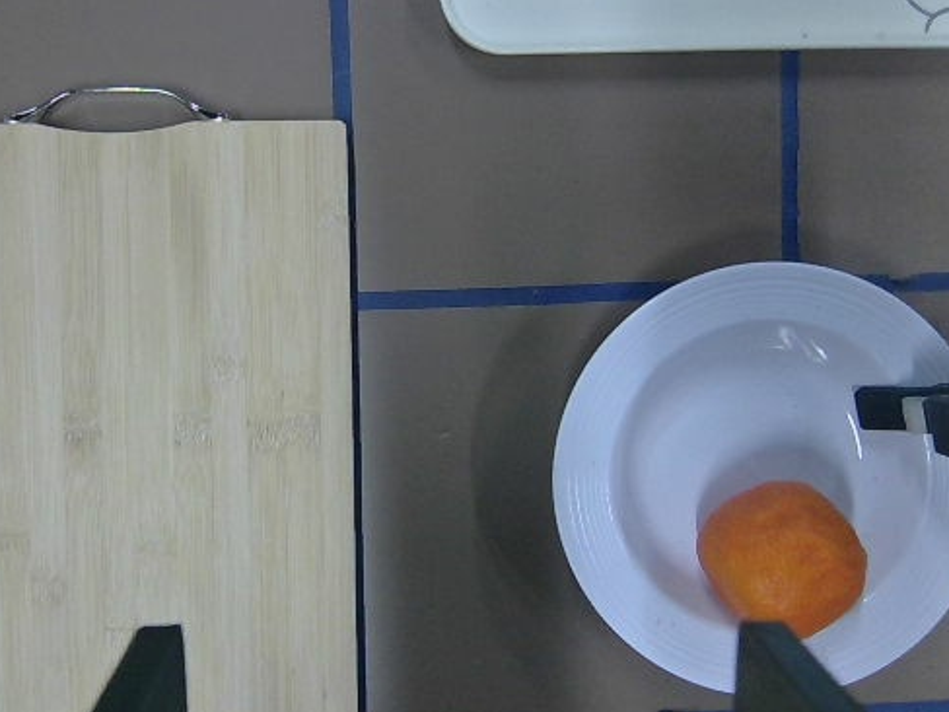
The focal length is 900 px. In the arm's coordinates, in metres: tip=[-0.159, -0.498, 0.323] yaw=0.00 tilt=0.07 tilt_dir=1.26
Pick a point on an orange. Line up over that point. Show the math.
Orange: pixel (780, 555)
Going straight down, the gripper lands at: (393, 409)
Offset right in the image ≈ 0.185 m
Offset up in the image ≈ -0.066 m
Image right, in the arm's axes = (cos(yaw), sin(yaw)) = (cos(0.00), sin(0.00)) = (1.000, 0.000)
Image up, in the arm's axes = (-sin(yaw), cos(yaw)) = (0.000, 1.000)
Move = offset right * image right + offset up * image up = 0.185 * (1.000, 0.000) + (-0.066) * (0.000, 1.000) = (0.185, -0.066) m
Goal = tip + move = (-0.159, -0.498) + (0.185, -0.066) = (0.026, -0.564) m
Distance to move = sqrt(0.185^2 + (-0.066)^2) = 0.196 m
Already lined up (within 0.02 m)? 0.196 >= 0.02, so no
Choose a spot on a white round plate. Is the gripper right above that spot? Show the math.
White round plate: pixel (716, 393)
Going straight down, the gripper lands at: (393, 409)
Offset right in the image ≈ 0.173 m
Offset up in the image ≈ 0.007 m
Image right, in the arm's axes = (cos(yaw), sin(yaw)) = (cos(0.00), sin(0.00)) = (1.000, 0.000)
Image up, in the arm's axes = (-sin(yaw), cos(yaw)) = (0.000, 1.000)
Move = offset right * image right + offset up * image up = 0.173 * (1.000, 0.000) + 0.007 * (0.000, 1.000) = (0.173, 0.007) m
Goal = tip + move = (-0.159, -0.498) + (0.173, 0.007) = (0.014, -0.491) m
Distance to move = sqrt(0.173^2 + 0.007^2) = 0.173 m
Lined up (within 0.02 m)? 0.173 >= 0.02, so no
